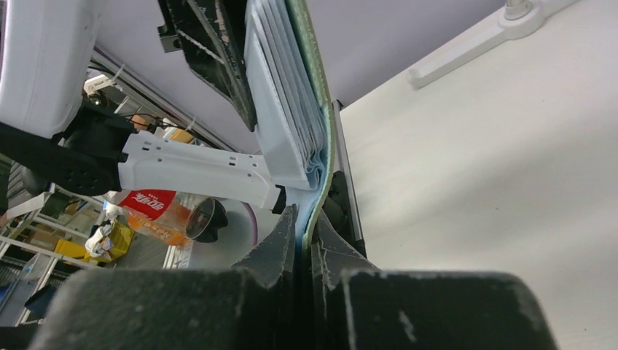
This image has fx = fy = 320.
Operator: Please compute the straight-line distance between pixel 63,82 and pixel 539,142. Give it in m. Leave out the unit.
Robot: 0.519
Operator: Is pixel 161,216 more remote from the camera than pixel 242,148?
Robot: No
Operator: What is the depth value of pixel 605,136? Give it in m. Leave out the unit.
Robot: 0.341
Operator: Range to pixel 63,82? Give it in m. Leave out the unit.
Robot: 0.286
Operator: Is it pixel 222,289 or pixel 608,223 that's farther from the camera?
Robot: pixel 608,223
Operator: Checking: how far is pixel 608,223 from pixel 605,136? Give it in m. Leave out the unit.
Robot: 0.102
